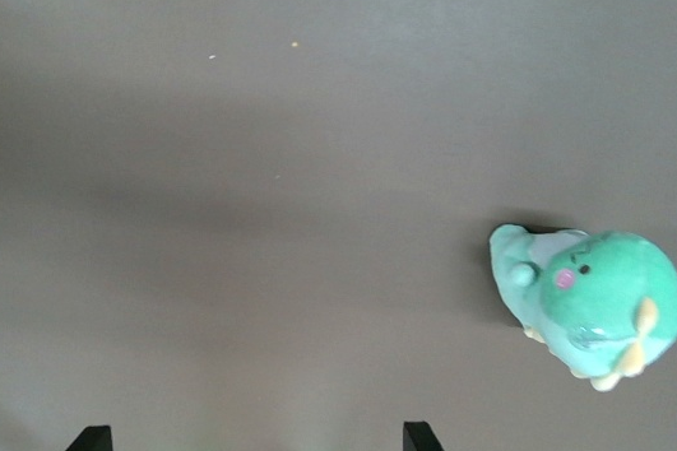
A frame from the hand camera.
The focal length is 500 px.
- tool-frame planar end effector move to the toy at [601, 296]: 25.5 centimeters to the right / 0.1 centimeters up.
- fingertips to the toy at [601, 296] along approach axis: 21.8 centimeters.
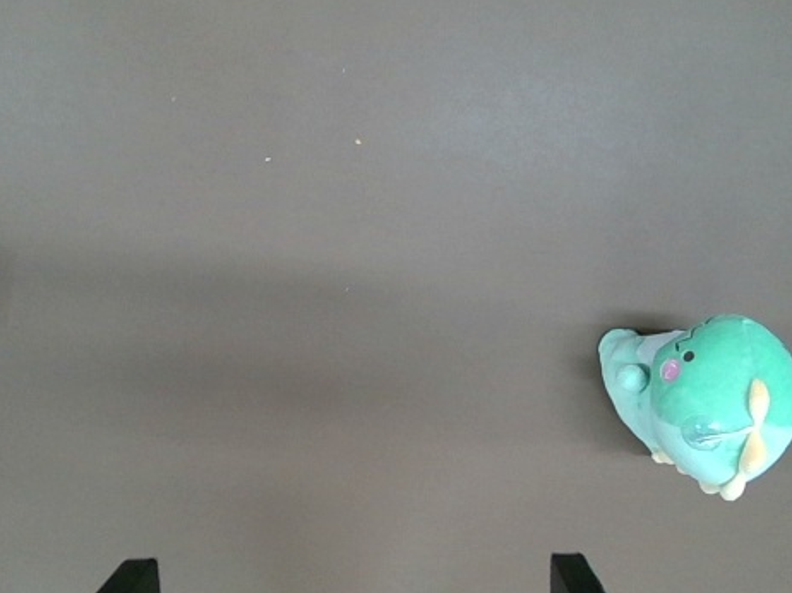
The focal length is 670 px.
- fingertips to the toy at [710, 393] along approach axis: 29.2 centimeters.
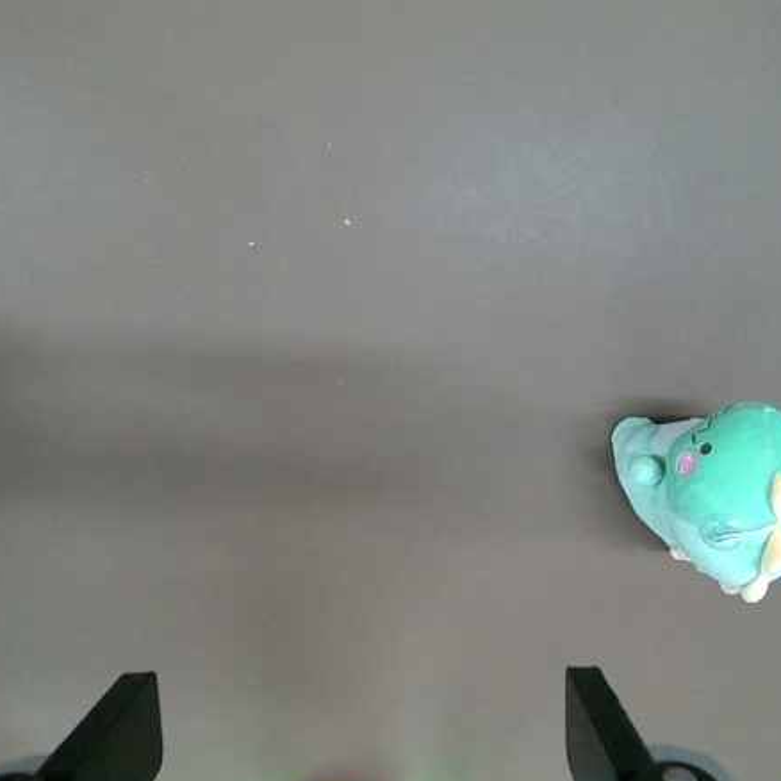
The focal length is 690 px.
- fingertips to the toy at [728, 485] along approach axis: 27.7 centimeters.
